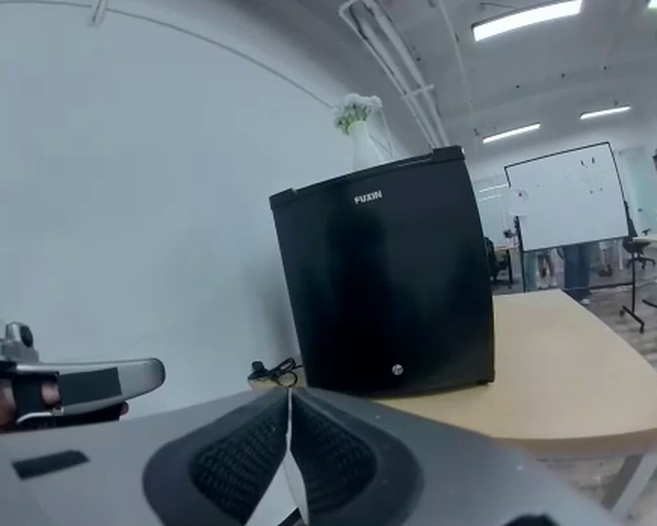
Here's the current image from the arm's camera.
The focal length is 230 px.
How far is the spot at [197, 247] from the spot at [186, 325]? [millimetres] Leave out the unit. 228
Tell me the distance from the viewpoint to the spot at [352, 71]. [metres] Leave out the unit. 2.297
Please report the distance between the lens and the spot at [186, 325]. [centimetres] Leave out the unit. 52.3
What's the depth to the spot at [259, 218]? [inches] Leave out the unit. 31.6
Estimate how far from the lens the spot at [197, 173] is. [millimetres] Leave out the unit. 625
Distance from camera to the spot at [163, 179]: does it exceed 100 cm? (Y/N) N.
